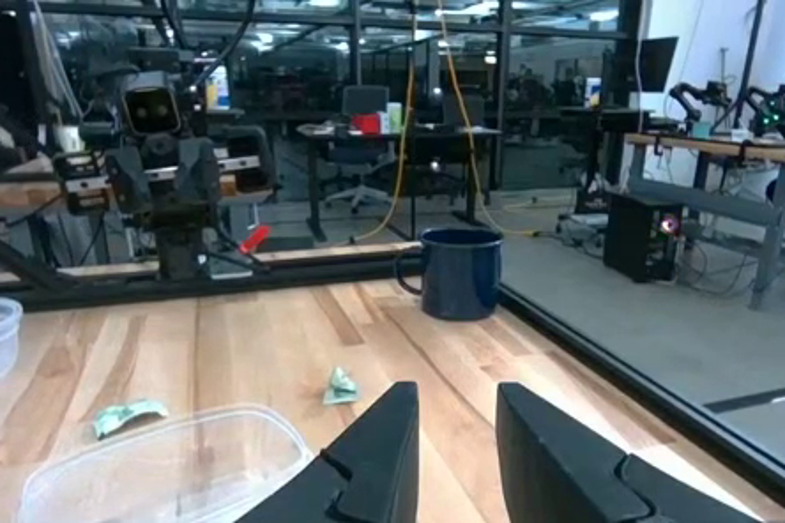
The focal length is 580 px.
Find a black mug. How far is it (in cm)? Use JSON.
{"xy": [460, 253], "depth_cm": 62.9}
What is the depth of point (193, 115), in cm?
52.7
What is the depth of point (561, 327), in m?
0.591
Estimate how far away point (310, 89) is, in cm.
398.3
